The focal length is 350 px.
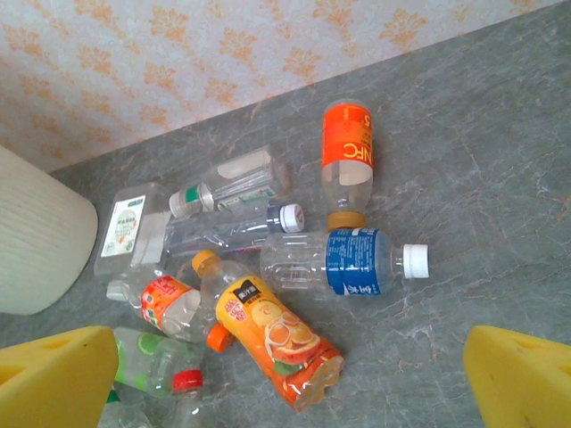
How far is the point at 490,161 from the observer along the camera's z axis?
363 millimetres

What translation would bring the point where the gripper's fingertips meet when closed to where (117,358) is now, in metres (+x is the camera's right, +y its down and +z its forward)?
(-0.048, 0.006, 0.002)

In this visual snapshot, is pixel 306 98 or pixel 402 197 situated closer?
pixel 402 197

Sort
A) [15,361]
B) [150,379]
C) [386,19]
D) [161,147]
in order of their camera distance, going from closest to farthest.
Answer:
1. [15,361]
2. [150,379]
3. [386,19]
4. [161,147]

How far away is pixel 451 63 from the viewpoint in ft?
1.448

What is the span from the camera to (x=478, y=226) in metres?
0.340

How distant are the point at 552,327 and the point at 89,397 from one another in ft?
1.093

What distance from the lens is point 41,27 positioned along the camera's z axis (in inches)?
18.79

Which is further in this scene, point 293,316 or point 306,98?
point 306,98

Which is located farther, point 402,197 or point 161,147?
point 161,147

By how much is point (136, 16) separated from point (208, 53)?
10.0 centimetres

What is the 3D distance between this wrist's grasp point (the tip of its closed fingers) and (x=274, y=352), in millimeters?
231

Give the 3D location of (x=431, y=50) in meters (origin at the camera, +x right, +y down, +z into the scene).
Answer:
(0.191, -0.216, 0.465)

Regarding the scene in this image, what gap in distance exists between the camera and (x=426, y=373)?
0.997 feet

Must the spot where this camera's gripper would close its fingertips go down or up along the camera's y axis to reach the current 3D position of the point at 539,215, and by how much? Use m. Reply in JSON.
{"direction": "up", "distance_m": 0.031}

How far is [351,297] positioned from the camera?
0.362 metres

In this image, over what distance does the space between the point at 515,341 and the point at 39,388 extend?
0.331ft

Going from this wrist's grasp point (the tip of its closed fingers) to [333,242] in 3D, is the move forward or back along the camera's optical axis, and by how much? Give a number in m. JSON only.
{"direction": "forward", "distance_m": 0.234}

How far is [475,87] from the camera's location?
41.0cm

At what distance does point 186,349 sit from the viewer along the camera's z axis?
1.228 feet

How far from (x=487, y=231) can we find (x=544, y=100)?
0.164 metres

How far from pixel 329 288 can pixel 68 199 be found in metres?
0.476

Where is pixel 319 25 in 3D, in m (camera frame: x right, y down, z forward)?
(0.041, -0.245, 0.457)

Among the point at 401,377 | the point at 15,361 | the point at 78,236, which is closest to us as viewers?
the point at 15,361

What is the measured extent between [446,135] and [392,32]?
0.552 feet

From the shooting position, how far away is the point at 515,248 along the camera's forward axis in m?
0.318

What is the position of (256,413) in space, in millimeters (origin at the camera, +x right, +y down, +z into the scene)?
(-33, 204, 349)
